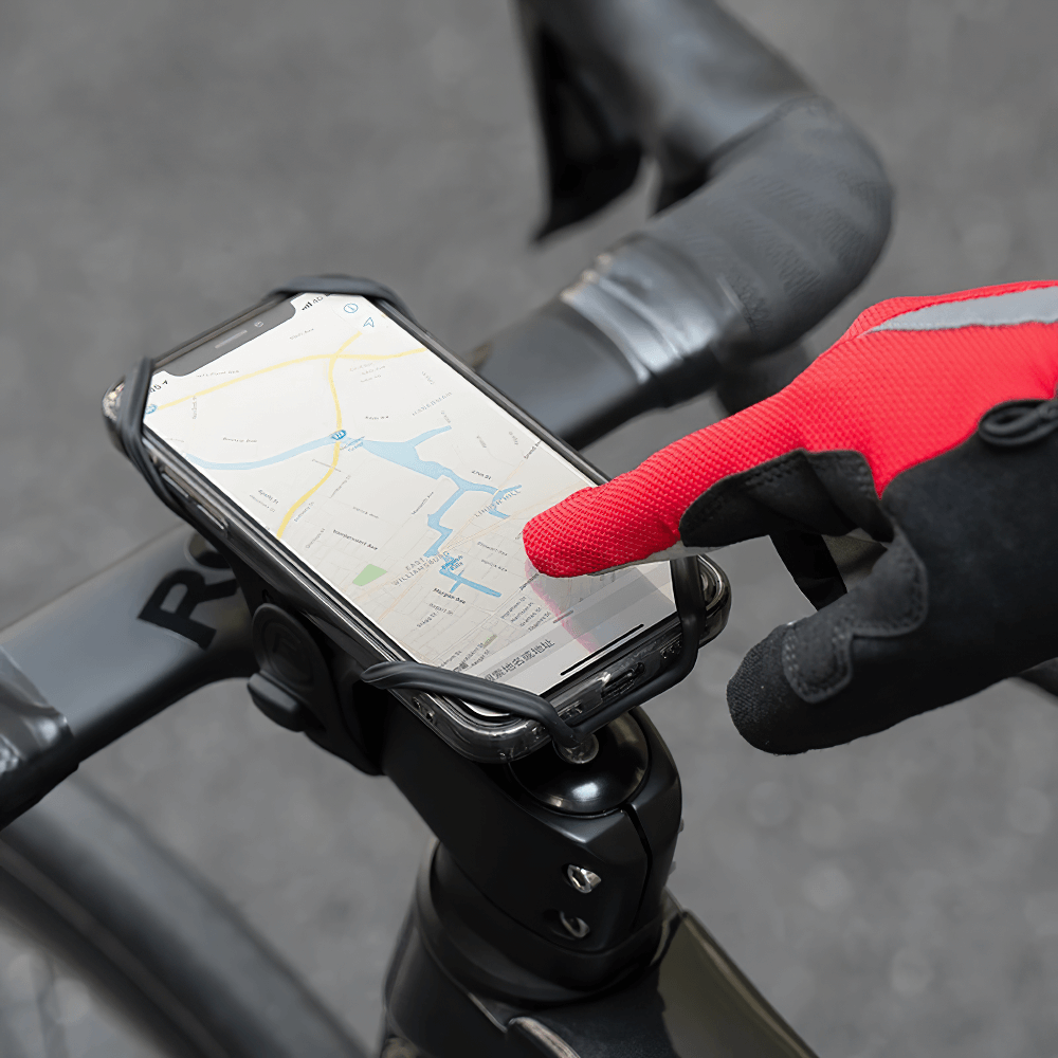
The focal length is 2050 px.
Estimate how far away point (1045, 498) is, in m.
0.366
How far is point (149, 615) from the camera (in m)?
0.487
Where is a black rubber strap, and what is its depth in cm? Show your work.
Position in the image: (542, 705)
Opposite edges: (367, 682), (697, 641)
Size in pixels = √((697 - 367)² + (682 - 641)²) = 333 px
Actual size ≈ 6.7 cm
Depth = focal length × actual size / size in pixels = 2050 × 6.7 / 333 = 41.2 cm
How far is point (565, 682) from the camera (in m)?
0.426
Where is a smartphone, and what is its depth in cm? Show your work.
Position in the image: (400, 507)
Opposite edges: (184, 346), (633, 689)
Size in pixels = √((633 - 184)² + (689 - 346)²) = 565 px
Actual size ≈ 12.6 cm
Depth = focal length × actual size / size in pixels = 2050 × 12.6 / 565 = 45.7 cm
